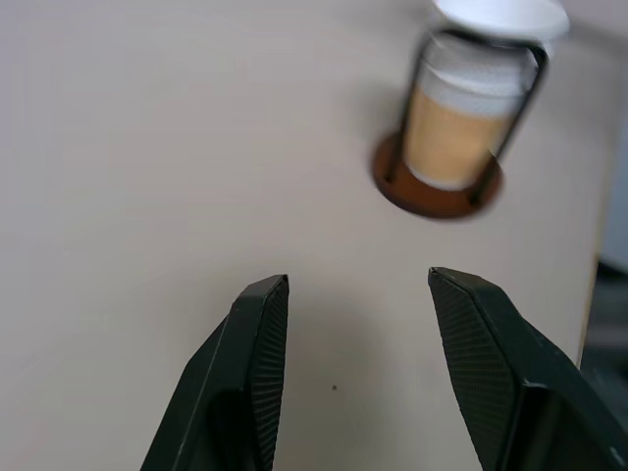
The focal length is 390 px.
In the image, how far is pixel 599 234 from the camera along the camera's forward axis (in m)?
0.264

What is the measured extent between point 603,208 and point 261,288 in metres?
0.294

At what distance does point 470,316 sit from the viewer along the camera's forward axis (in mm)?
75

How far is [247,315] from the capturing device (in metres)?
0.075

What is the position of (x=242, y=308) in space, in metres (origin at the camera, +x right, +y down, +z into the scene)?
(-0.014, 0.014, 0.077)

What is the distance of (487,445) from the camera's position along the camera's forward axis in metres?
0.070

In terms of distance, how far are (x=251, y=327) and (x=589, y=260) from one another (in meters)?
0.264

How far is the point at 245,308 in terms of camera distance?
0.077 meters

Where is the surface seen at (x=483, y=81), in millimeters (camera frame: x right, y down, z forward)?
(88, -81, 201)

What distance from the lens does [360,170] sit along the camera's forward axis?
11.05 inches

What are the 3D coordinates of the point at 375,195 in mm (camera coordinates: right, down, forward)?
(42, -28, 268)

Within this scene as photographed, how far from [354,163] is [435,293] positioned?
0.197 m

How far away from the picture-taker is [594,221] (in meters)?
0.269

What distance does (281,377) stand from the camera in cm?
7.8

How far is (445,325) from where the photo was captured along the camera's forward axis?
9.0 centimetres
